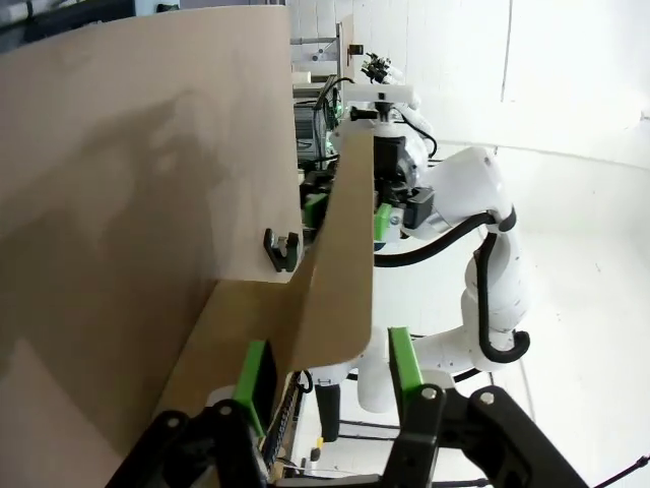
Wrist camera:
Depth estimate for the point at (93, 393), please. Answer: Approximately 0.19 metres.
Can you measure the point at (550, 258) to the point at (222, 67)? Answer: The distance is about 4.82 metres.
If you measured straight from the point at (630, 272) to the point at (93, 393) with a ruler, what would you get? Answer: 5.55 metres
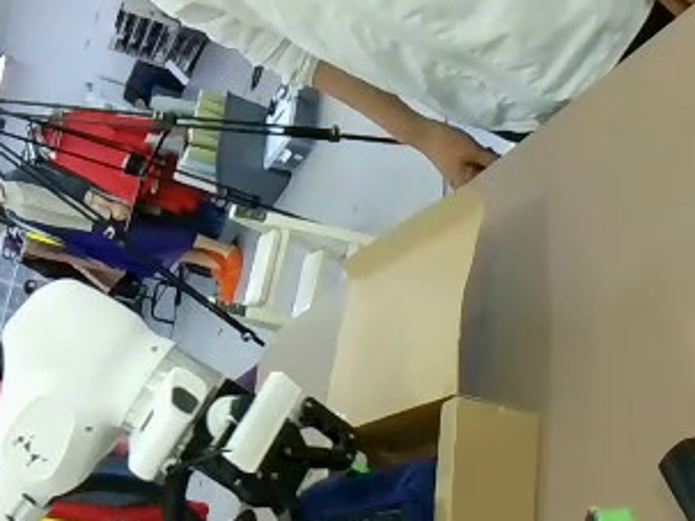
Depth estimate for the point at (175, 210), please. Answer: Approximately 4.72 metres.
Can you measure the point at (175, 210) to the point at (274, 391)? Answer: The distance is about 4.24 metres.
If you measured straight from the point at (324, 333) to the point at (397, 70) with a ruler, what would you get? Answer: 0.43 metres
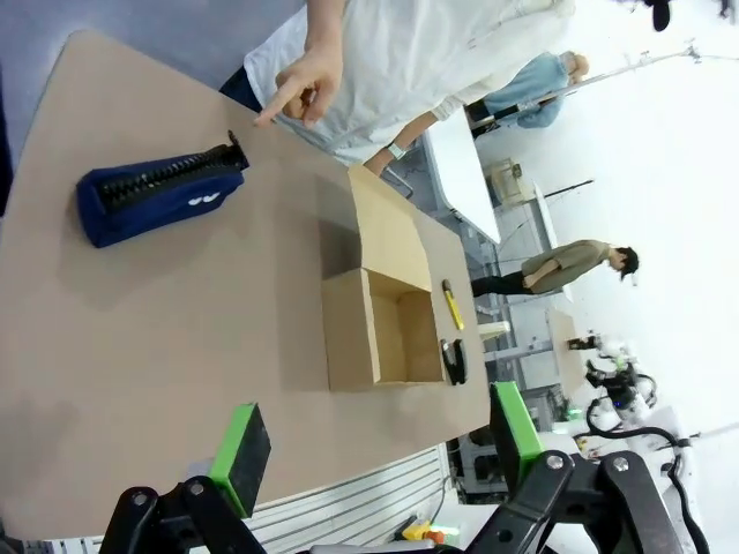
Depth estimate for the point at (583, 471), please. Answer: Approximately 0.09 metres.
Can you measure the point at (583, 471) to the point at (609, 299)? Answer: The distance is about 4.32 metres.
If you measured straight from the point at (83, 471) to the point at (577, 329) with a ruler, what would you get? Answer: 4.28 metres
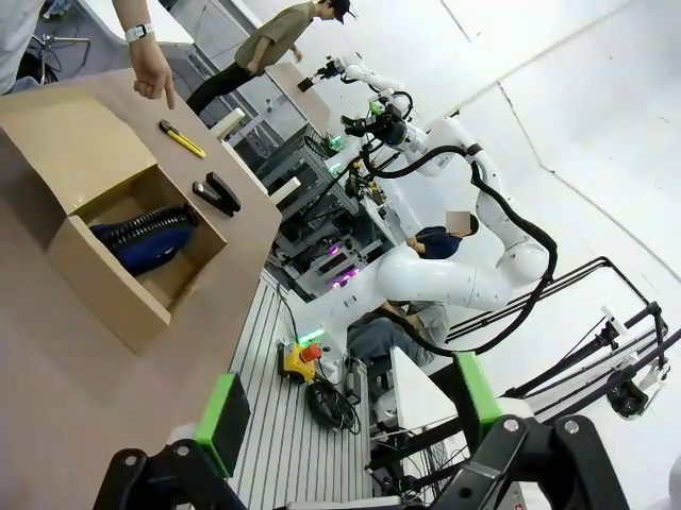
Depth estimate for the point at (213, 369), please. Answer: Approximately 0.56 metres.
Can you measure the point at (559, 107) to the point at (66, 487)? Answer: The distance is about 5.03 metres.
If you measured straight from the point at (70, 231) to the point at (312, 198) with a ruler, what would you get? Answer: 2.17 metres
